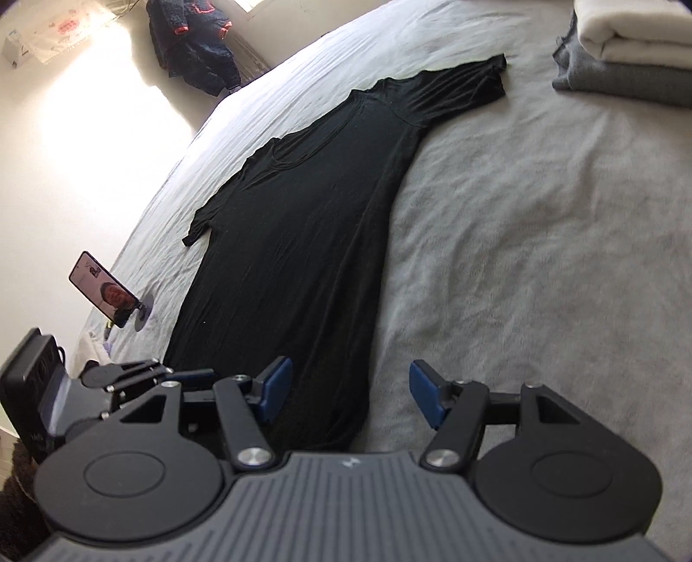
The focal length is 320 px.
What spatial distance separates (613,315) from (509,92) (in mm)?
266

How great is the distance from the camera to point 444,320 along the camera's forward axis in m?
0.193

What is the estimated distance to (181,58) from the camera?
70.09 inches

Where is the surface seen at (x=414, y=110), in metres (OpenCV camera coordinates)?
(0.079, -0.212, 0.337)

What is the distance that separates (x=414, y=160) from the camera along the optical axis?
0.297 meters

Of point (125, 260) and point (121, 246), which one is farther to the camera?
point (121, 246)

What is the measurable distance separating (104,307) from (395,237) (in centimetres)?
58.8

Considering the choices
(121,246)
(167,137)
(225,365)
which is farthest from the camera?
(167,137)

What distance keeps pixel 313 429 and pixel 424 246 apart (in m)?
0.152

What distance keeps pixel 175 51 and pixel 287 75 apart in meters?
1.698

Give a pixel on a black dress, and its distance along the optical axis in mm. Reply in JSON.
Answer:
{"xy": [302, 241], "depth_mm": 328}

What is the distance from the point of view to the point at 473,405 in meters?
0.078

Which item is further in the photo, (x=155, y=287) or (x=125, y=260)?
(x=125, y=260)

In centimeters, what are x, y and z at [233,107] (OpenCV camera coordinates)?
(-57.9, -90.2, 135.8)

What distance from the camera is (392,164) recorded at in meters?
0.303

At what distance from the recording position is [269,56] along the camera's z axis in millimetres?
2207

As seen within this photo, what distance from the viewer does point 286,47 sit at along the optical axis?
2.116 meters

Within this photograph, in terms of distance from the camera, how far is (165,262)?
0.627m
